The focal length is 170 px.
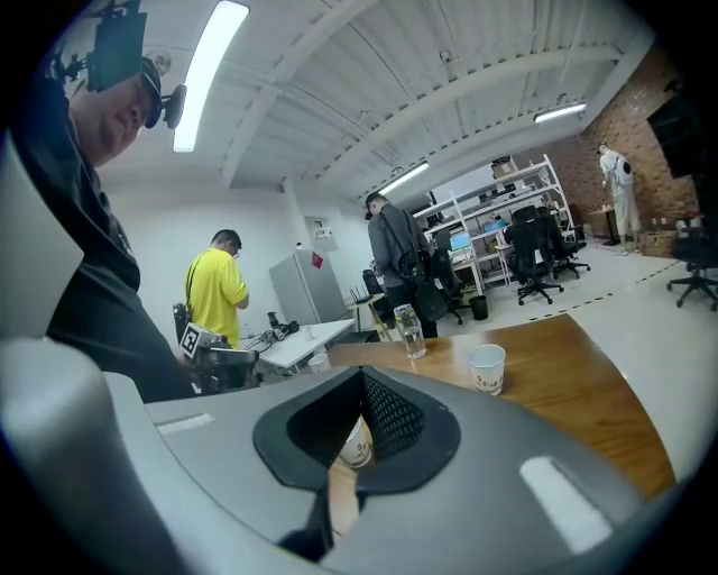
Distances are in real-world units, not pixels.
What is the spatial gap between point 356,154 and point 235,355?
2.751 meters

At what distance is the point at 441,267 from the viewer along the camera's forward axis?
81.27 inches

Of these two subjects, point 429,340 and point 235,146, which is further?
point 235,146

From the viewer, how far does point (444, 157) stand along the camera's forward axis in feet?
9.057

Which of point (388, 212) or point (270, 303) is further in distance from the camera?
point (270, 303)

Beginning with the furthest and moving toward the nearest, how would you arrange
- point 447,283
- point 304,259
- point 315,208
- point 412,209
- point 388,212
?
point 412,209, point 315,208, point 447,283, point 304,259, point 388,212

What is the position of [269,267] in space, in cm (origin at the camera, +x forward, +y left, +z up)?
(192.5, 113.3, 14.3)

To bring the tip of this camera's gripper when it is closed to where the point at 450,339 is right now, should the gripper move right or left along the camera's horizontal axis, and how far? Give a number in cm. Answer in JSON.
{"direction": "right", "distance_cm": 30.6}

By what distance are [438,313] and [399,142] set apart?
2741 millimetres

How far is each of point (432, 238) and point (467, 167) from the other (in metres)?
2.346

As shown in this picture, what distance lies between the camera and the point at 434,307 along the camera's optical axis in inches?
47.29

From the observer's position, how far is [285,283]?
1724 mm

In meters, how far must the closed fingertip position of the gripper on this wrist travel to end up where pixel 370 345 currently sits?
0.667

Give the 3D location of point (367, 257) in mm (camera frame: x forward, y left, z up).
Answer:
(3539, -106, 458)

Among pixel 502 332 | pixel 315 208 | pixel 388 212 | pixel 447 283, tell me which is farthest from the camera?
pixel 315 208

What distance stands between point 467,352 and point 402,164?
3.678 metres

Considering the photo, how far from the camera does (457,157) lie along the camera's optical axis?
9.196ft

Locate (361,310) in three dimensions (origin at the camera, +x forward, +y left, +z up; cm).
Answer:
(264.1, 0.9, -48.8)

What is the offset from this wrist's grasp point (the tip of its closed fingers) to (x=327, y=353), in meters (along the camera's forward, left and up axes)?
(0.687, 0.168, -0.313)

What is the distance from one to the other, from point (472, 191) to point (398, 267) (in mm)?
2688

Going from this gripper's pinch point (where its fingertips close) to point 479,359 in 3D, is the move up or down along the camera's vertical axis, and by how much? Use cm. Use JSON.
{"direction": "down", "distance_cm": 10.9}

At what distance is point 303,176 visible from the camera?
2428mm

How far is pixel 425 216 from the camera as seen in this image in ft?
11.351

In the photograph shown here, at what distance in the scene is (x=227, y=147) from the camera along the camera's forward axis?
1.276m

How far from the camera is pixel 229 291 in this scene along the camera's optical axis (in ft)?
2.677

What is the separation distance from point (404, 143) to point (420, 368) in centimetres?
323.0
